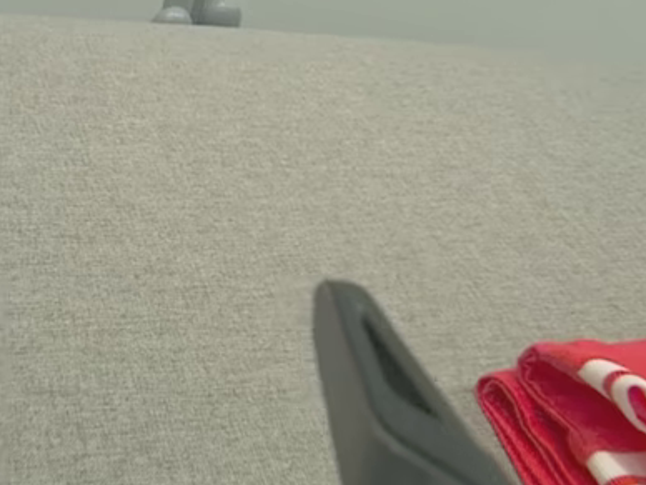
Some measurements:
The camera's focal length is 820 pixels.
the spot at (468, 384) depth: 28.2 cm
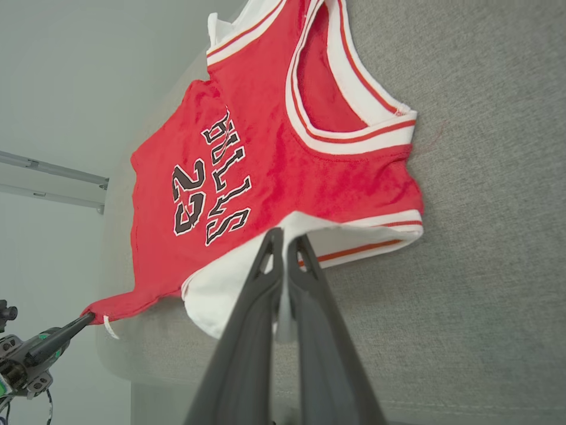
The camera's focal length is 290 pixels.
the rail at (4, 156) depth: 86.7 cm
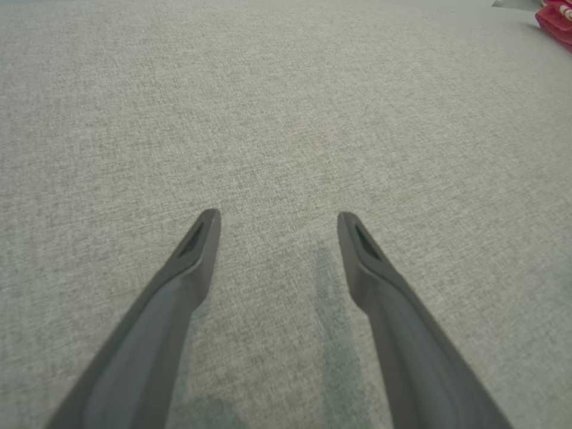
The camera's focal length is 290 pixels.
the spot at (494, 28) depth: 31.9 cm
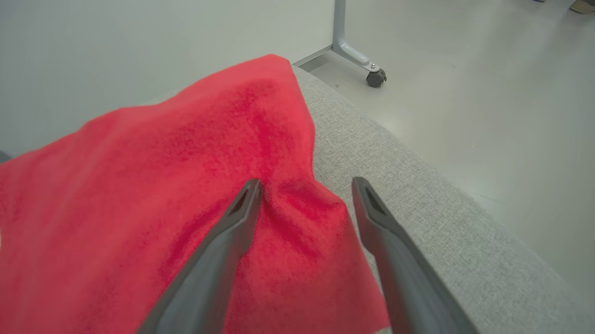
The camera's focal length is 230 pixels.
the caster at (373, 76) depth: 78.7 cm
